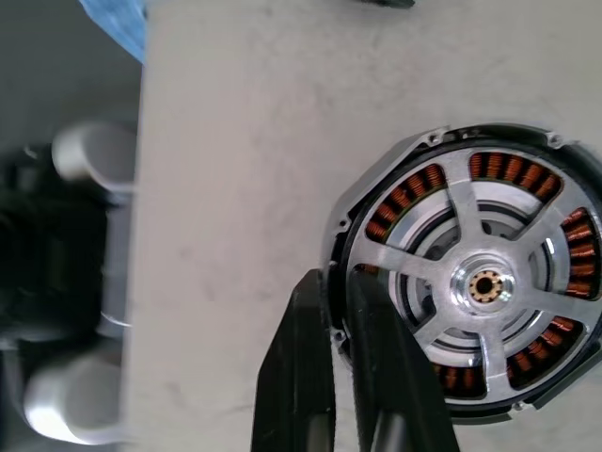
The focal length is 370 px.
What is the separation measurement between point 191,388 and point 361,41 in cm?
22.0

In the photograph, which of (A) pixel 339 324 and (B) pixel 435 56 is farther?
(B) pixel 435 56

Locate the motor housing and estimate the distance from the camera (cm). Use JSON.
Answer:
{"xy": [499, 169], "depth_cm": 8.7}

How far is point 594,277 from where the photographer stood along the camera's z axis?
8.7cm

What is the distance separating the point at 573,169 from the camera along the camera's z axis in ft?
0.279

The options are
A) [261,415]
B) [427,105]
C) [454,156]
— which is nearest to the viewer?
[261,415]

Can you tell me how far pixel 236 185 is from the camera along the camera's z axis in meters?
0.218

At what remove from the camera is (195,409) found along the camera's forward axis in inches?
7.73

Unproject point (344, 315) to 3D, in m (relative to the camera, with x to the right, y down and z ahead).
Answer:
(0.012, 0.022, 0.093)

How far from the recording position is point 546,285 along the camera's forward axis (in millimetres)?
92

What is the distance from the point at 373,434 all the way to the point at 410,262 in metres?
0.044

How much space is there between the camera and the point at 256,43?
23.5 centimetres

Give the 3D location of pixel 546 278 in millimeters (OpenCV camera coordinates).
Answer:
(62, 13, 91)

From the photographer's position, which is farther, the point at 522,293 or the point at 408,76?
the point at 408,76

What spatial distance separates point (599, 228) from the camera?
86 mm

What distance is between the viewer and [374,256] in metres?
0.091

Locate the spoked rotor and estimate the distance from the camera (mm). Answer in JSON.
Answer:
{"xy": [461, 218], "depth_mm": 88}

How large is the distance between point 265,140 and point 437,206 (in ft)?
0.486

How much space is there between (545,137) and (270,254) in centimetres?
14.3
